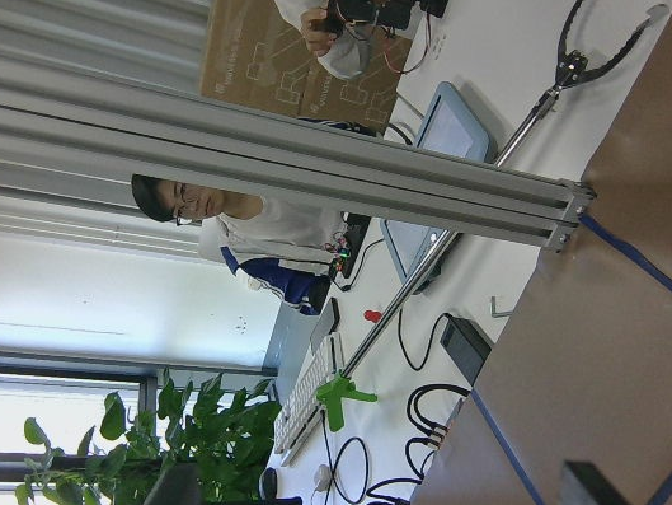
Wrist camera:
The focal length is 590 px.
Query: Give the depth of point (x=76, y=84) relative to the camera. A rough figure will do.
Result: 0.40 m
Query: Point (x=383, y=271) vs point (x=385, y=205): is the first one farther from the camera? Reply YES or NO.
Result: YES
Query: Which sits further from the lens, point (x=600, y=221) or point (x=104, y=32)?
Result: point (x=104, y=32)
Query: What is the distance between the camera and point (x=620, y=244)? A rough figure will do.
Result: 0.51 m
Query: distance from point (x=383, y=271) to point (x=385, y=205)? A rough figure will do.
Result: 0.64 m
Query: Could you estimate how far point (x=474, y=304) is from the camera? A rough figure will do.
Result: 0.84 m
